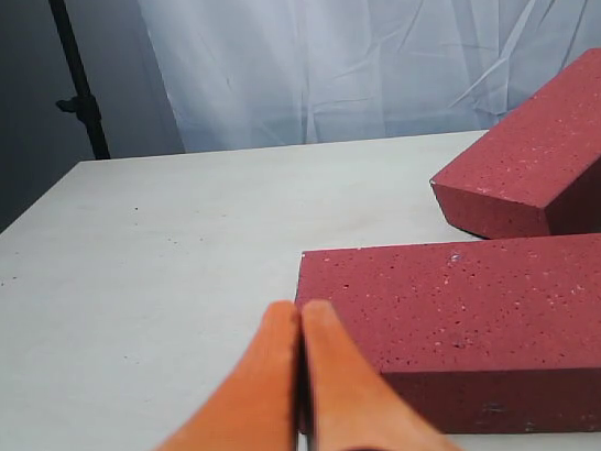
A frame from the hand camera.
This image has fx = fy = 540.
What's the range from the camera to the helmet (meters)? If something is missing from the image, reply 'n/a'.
n/a

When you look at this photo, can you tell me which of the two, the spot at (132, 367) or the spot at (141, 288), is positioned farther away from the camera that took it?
The spot at (141, 288)

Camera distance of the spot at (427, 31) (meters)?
0.662 m

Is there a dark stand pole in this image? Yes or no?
Yes

